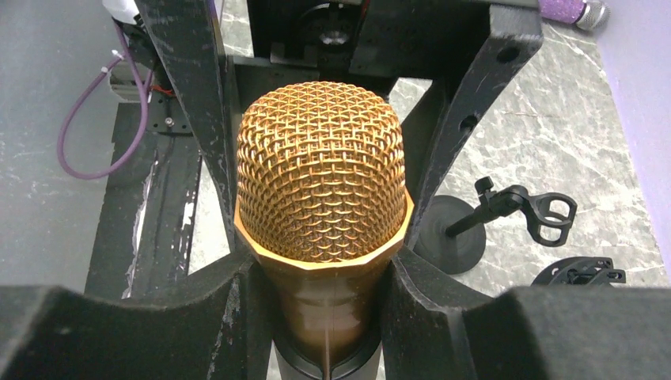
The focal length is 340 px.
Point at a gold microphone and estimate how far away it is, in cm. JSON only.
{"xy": [324, 203], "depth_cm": 7.7}
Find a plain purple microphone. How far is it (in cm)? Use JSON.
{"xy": [581, 17], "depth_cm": 63.9}
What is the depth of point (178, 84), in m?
0.122
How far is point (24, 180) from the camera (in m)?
0.457
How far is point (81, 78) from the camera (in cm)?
51.2
